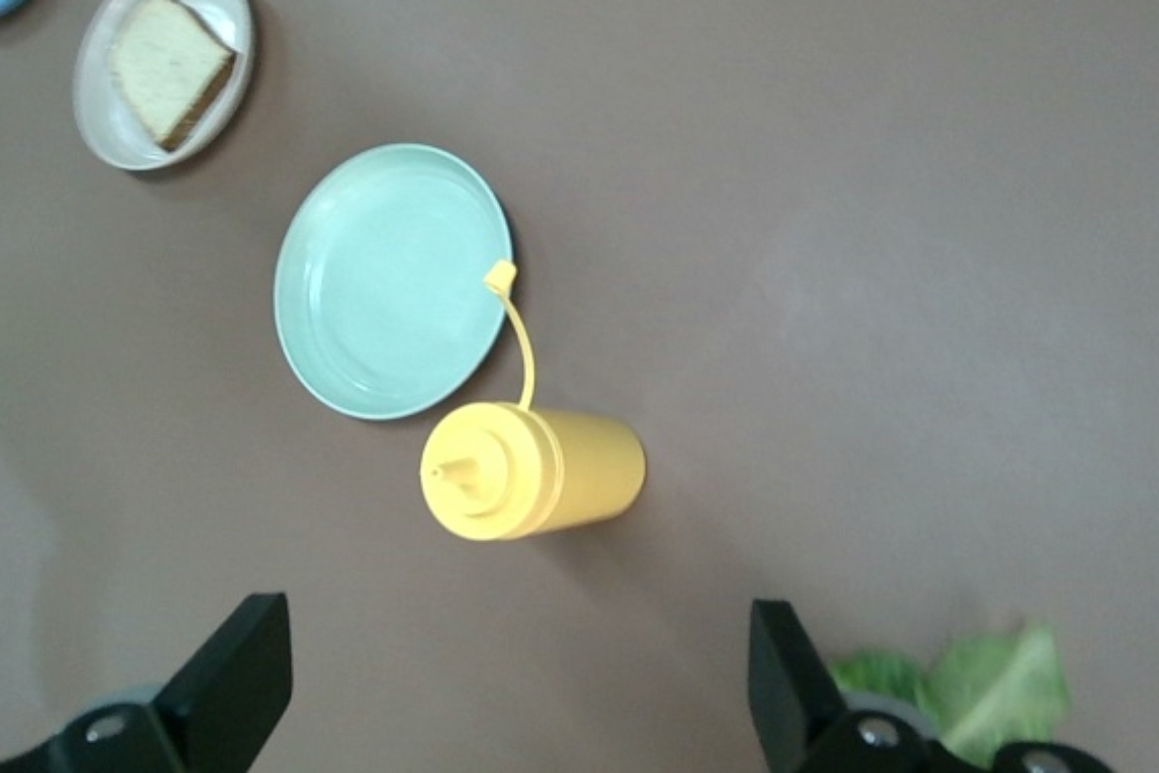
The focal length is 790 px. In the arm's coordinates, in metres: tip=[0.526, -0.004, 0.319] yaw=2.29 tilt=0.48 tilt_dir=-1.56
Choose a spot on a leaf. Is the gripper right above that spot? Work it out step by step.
Leaf: pixel (994, 693)
Spot straight below the gripper: (759, 527)
Offset right in the image ~ 0.116 m
Offset up in the image ~ -0.079 m
Image right, in the arm's axes = (cos(yaw), sin(yaw)) = (cos(2.29), sin(2.29)) = (-0.659, 0.752)
Image up, in the arm's axes = (-sin(yaw), cos(yaw)) = (-0.752, -0.659)
Move = offset right * image right + offset up * image up = 0.116 * (-0.659, 0.752) + (-0.079) * (-0.752, -0.659) = (-0.017, 0.139) m
New position = tip + move = (0.526, -0.004) + (-0.017, 0.139) = (0.509, 0.135) m
Distance to move = sqrt((-0.017)**2 + 0.139**2) = 0.140 m
Lined up (within 0.02 m)? 0.140 >= 0.02, so no
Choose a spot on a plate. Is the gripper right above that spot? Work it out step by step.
Plate: pixel (387, 314)
Spot straight below the gripper: (759, 527)
Offset right in the image ~ -0.257 m
Offset up in the image ~ 0.149 m
Image right, in the arm's axes = (cos(yaw), sin(yaw)) = (cos(2.29), sin(2.29)) = (-0.659, 0.752)
Image up, in the arm's axes = (-sin(yaw), cos(yaw)) = (-0.752, -0.659)
Move = offset right * image right + offset up * image up = -0.257 * (-0.659, 0.752) + 0.149 * (-0.752, -0.659) = (0.057, -0.291) m
New position = tip + move = (0.526, -0.004) + (0.057, -0.291) = (0.583, -0.295) m
Distance to move = sqrt(0.057**2 + (-0.291)**2) = 0.297 m
Lined up (within 0.02 m)? 0.297 >= 0.02, so no
